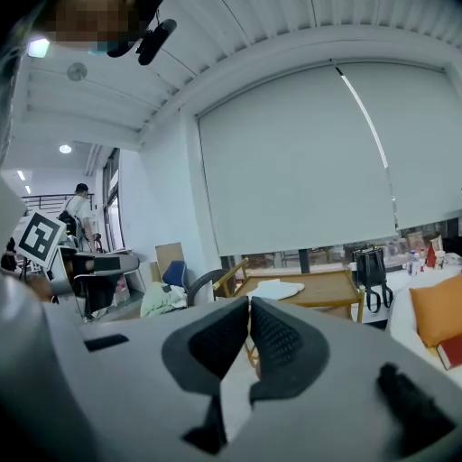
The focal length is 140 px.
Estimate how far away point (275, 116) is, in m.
1.095
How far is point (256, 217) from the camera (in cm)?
130.1
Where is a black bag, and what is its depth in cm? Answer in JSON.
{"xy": [369, 268], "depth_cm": 83.4}
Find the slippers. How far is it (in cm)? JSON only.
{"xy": [277, 290], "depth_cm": 70.5}
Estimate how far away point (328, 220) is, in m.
1.042
